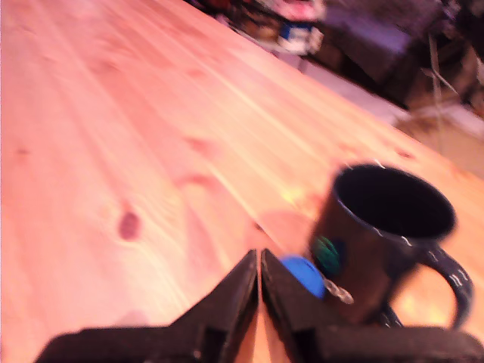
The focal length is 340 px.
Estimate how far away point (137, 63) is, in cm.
56.9
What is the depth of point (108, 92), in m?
0.476
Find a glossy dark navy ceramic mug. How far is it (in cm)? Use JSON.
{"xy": [383, 222], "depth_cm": 28.8}
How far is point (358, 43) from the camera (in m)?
2.628
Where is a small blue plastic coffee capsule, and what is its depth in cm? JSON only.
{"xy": [301, 268], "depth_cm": 23.3}
